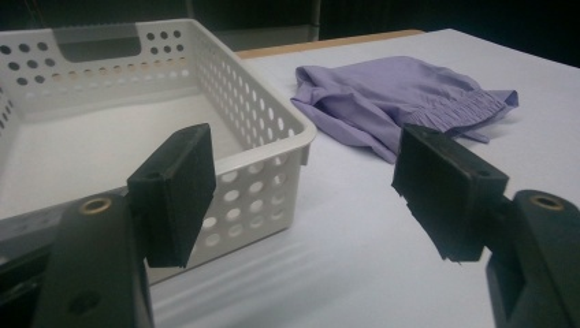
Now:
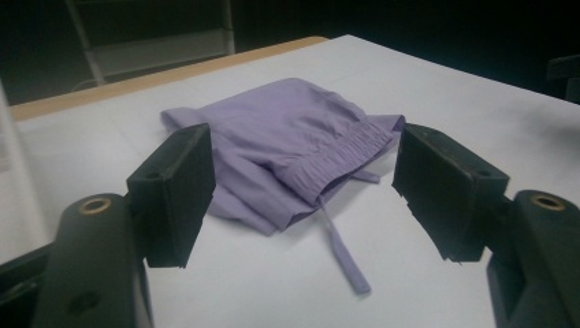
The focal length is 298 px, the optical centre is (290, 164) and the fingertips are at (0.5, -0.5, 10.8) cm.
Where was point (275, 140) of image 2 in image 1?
[397, 96]
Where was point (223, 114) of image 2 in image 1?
[350, 74]
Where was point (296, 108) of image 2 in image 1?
[409, 78]
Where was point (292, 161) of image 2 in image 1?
[416, 110]
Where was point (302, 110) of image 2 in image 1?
[416, 79]
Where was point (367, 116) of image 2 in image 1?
[480, 88]
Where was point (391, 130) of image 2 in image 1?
[504, 101]
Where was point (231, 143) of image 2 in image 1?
[359, 94]
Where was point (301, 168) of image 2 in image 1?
[425, 115]
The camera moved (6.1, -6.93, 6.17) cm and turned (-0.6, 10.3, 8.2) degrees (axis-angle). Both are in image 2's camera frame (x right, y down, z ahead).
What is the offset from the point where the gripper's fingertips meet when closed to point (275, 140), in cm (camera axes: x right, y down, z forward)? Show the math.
Match in image 1: (397, 96)
Lens distortion: small
Without the rotation = (397, 96) rotated by (0.6, -10.3, -8.2) degrees = (330, 85)
Shift in x = 330 − 275 = 55 px
Pixels from centre = 330 − 290 = 40 px
Depth = (focal length × move right − pixels from centre × move ahead) ÷ shift = (298 × 6.1 − 40 × 6.17) ÷ 55 = (1817.8 − 246.8) ÷ 55 = 1571 ÷ 55 = 28.6 cm
Right of the camera = (x − centre x) × depth ÷ focal length = (275 − 290) × 28.6 ÷ 298 = -1.4 cm
Down from the camera = (y − centre y) × depth ÷ focal length = (140 − 164) × 28.6 ÷ 298 = -2.3 cm
From the fingertips = (right, down, depth) − fingertips = (-1.4, -2.3, 28.6) − (0.5, -0.5, 10.8) = (-1.9, -1.8, 17.8) cm
Would the fingertips close on that exact spot? no
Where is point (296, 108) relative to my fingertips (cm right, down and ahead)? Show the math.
Match in image 1: (409, 78)
Lens distortion: small
Without the rotation = (409, 78) rotated by (0.6, -10.3, -8.2) degrees = (338, 67)
Shift in x = 338 − 296 = 42 px
Pixels from centre = 338 − 290 = 48 px
Depth = (focal length × move right − pixels from centre × move ahead) ÷ shift = (298 × 6.1 − 48 × 6.17) ÷ 42 = (1817.8 − 296.16) ÷ 42 = 1521.64 ÷ 42 = 36.2 cm
Right of the camera = (x − centre x) × depth ÷ focal length = (296 − 290) × 36.2 ÷ 298 = 0.7 cm
Down from the camera = (y − centre y) × depth ÷ focal length = (108 − 164) × 36.2 ÷ 298 = -6.8 cm
From the fingertips = (right, down, depth) − fingertips = (0.7, -6.8, 36.2) − (0.5, -0.5, 10.8) = (0.2, -6.3, 25.4) cm
Would the fingertips close on that exact spot? no
